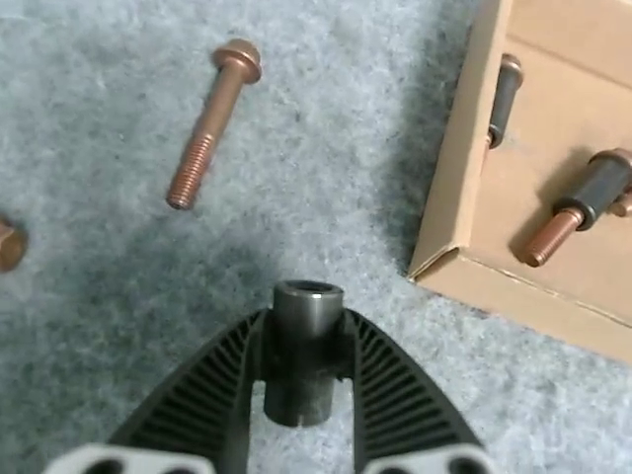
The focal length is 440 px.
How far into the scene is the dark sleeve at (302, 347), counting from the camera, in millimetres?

113

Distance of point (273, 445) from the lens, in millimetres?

144

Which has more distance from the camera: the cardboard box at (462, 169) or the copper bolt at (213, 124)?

copper bolt

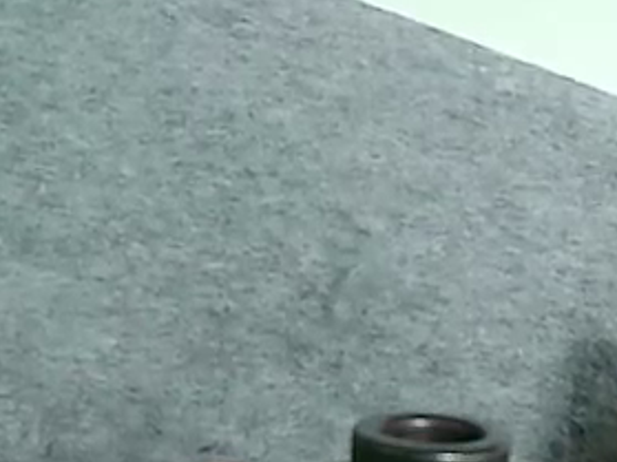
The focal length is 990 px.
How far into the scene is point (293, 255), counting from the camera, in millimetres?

320

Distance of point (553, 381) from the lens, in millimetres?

290

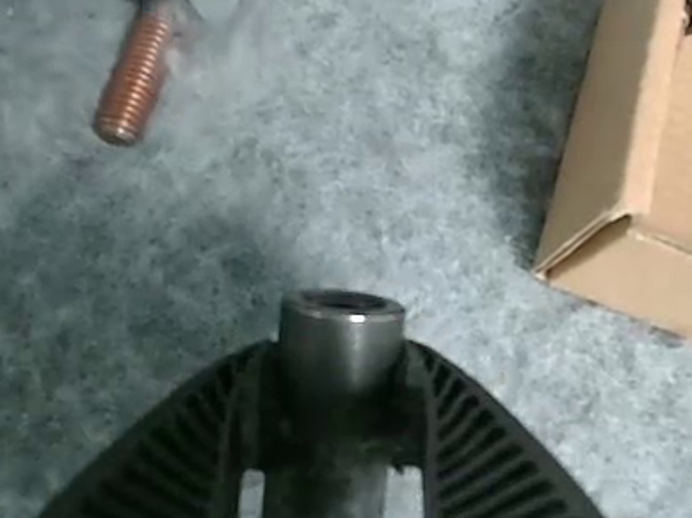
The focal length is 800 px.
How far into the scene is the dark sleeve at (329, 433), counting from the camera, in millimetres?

116

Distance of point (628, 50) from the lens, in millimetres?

153

